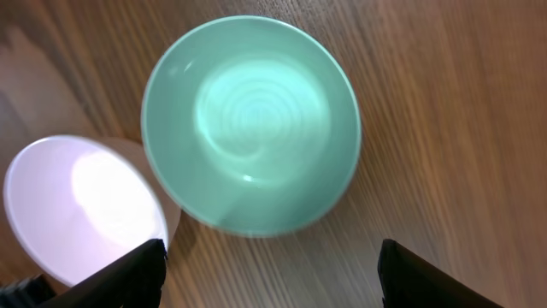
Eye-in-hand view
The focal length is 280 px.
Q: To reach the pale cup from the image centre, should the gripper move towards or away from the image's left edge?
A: Towards
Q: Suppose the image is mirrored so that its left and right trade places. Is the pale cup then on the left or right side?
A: Right
